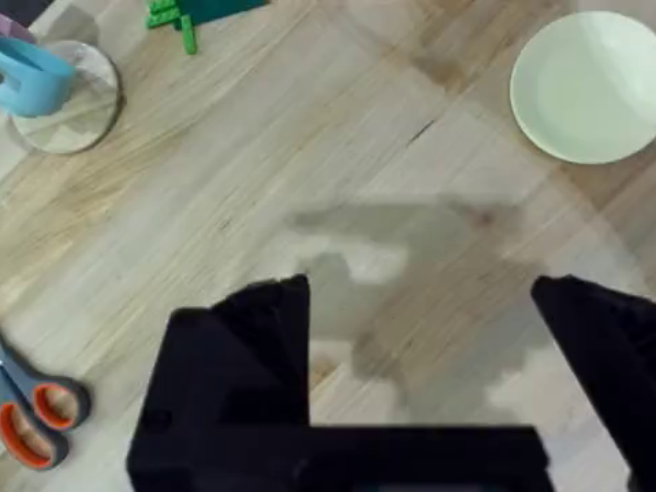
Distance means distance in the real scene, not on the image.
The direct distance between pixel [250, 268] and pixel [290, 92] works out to 0.149 meters.
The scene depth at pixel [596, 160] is 0.373 meters.
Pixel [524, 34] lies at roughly 0.393 meters from the camera.
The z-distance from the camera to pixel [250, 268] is 0.404 meters.
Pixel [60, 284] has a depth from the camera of 0.421 meters.
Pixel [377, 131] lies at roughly 0.400 meters from the camera.
